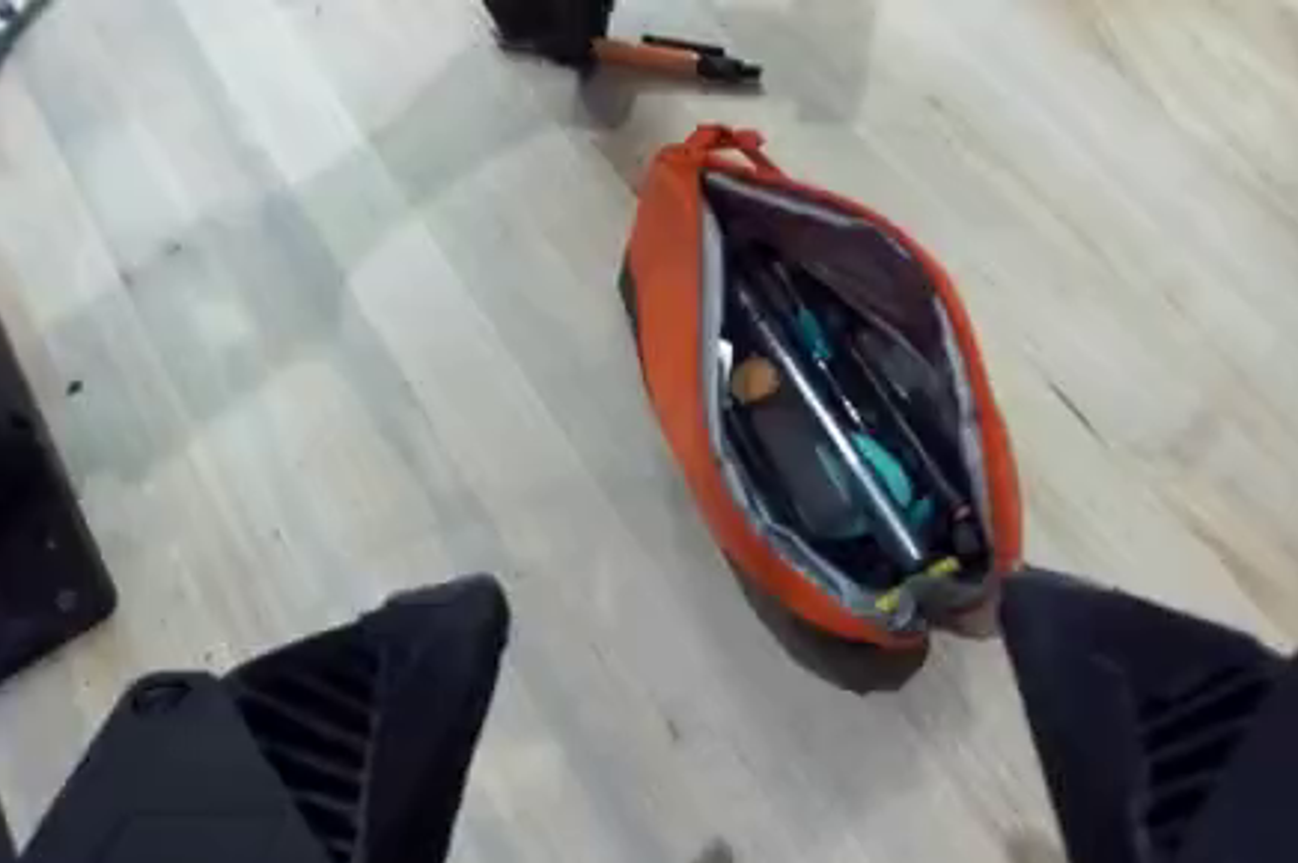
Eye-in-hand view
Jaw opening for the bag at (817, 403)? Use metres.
0.112 metres

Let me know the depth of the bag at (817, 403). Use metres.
0.419 metres

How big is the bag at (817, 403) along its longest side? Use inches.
8.5 inches

